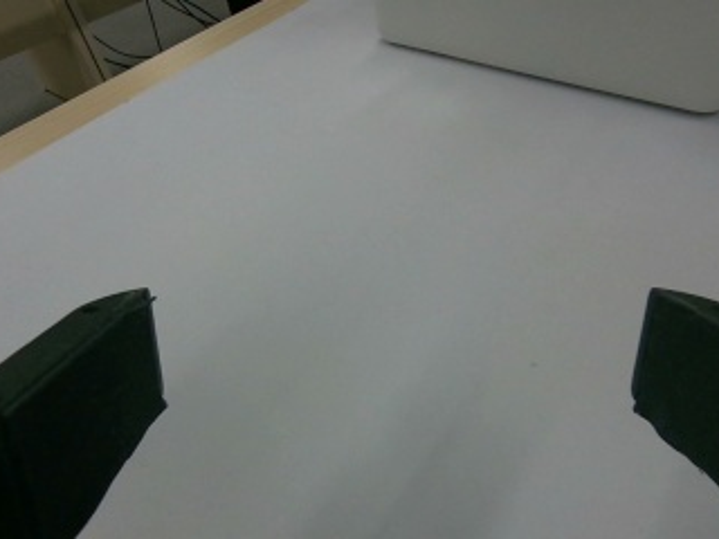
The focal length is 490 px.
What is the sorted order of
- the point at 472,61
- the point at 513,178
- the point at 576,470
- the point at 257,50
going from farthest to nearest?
the point at 257,50
the point at 472,61
the point at 513,178
the point at 576,470

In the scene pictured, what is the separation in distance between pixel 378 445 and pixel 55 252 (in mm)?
211

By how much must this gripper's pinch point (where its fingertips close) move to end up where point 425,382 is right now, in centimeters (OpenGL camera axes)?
(1.8, -4.0, -8.8)

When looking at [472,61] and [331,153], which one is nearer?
[331,153]

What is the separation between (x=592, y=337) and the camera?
0.686 feet

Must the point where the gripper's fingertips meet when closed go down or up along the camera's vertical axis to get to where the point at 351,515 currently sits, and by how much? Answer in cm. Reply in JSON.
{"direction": "down", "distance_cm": 7.9}

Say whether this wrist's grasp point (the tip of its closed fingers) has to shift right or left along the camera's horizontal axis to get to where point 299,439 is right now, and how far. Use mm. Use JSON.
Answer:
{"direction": "left", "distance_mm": 33}

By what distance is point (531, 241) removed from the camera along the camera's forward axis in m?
0.249

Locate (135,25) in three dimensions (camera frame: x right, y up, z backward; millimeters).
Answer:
(-835, 911, -1792)

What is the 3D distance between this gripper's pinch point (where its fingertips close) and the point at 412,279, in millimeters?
126

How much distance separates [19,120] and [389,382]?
81.87 inches

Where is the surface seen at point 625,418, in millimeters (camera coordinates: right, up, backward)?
(101, -56, -184)

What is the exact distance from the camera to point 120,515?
0.564 feet

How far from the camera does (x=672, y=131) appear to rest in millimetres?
305

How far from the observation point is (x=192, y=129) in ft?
1.140

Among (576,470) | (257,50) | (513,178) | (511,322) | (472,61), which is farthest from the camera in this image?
(257,50)

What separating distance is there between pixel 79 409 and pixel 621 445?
0.589ft

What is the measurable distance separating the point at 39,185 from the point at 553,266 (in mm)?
318

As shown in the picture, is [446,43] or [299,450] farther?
[446,43]

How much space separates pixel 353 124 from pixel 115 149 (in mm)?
167

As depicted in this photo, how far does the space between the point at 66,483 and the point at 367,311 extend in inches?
6.63

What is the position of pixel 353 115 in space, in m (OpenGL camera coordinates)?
(-0.004, 0.109, -0.344)

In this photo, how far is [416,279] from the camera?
238mm

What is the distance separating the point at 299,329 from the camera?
0.222 metres

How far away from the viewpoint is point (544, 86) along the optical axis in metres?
0.352

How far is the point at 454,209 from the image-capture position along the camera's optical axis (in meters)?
0.270

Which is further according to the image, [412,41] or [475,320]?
[412,41]
